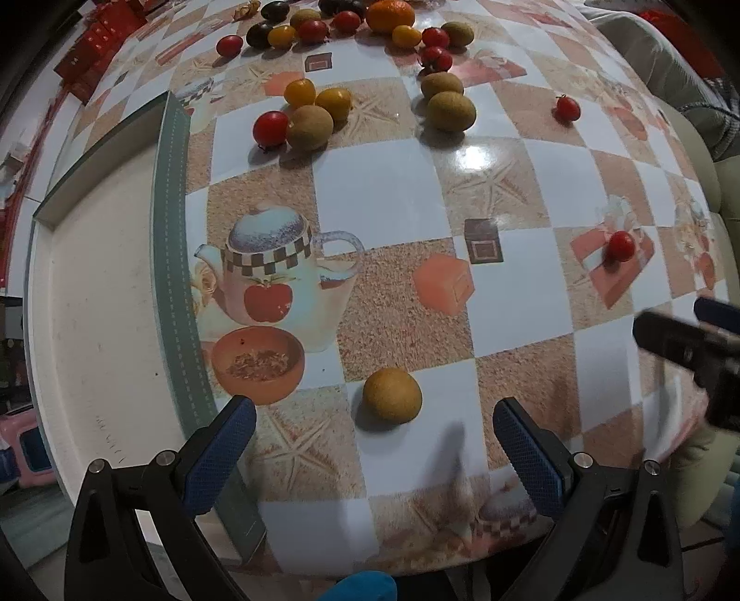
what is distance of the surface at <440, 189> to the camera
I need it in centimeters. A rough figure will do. 14 centimeters.
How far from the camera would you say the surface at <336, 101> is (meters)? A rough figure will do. Approximately 0.13 meters.
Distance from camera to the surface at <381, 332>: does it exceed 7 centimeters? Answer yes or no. Yes
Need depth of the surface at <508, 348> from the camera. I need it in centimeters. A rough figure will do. The depth is 14 centimeters.
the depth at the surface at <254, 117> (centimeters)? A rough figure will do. Estimated at 14 centimeters.
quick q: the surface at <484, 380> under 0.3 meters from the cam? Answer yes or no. Yes
